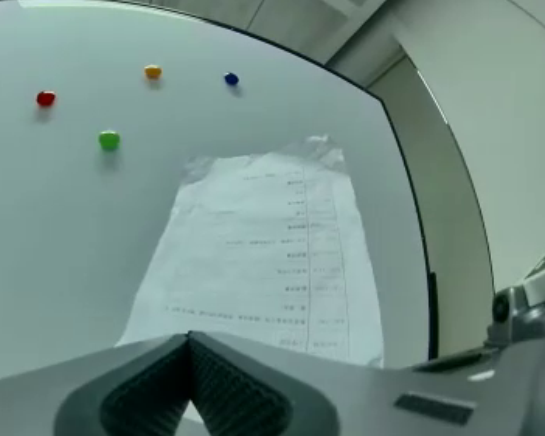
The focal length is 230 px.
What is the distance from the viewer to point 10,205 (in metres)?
0.152

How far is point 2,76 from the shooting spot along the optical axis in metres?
0.159

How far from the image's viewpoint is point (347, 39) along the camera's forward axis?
1.355m

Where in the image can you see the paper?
(266,247)

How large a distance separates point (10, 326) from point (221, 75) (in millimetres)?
505

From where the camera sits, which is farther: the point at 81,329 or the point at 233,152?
the point at 233,152

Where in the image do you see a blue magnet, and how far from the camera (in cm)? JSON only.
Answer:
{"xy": [230, 78], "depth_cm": 39.8}

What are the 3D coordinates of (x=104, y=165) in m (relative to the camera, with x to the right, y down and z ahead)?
(-0.203, -0.068, 0.234)

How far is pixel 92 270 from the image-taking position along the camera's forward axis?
196 millimetres

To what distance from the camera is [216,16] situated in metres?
1.137

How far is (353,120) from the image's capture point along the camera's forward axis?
1.977 ft

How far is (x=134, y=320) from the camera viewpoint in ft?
0.683

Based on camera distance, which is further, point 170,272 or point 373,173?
point 373,173

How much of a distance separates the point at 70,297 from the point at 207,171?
238 mm

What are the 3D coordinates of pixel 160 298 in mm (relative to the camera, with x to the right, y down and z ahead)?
(-117, 91, 227)

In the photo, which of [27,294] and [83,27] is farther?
[83,27]

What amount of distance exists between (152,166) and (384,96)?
1.522 m

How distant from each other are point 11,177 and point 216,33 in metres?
0.505

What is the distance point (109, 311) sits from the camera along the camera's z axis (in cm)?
19.6
